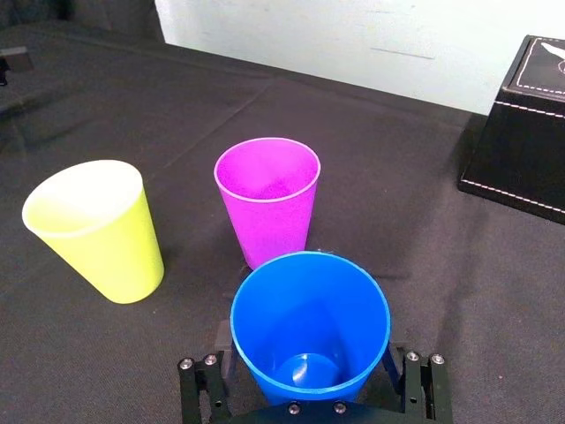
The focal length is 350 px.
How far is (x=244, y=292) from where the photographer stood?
157 millimetres

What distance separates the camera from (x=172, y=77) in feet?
1.639

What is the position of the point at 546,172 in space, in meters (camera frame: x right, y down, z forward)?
(0.198, -0.034, 0.262)

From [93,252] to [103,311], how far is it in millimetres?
70

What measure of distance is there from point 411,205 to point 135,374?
24.3cm

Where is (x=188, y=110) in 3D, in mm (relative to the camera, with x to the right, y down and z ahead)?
(-120, -132, 429)

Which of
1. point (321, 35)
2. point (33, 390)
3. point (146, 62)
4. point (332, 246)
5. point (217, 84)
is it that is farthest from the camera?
point (321, 35)

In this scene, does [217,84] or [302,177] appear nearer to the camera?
[302,177]

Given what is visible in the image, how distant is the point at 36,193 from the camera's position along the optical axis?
0.647ft

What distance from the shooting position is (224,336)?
16.1 cm

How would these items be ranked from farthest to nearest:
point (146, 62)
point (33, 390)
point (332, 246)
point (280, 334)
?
point (146, 62)
point (332, 246)
point (33, 390)
point (280, 334)

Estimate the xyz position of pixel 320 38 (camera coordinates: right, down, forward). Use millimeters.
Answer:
(74, -375, 724)

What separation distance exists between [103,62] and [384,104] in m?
0.442

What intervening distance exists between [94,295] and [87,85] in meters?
0.374

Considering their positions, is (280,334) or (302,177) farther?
(302,177)

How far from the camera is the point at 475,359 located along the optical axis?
0.676 ft

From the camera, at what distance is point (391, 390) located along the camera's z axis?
0.196 m

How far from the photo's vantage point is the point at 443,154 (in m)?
0.350

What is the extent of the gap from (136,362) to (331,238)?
160 mm

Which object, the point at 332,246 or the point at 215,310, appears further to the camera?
the point at 332,246

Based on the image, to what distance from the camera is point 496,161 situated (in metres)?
0.277

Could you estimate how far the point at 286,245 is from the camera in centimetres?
22.4

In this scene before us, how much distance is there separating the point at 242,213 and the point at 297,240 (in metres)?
0.048
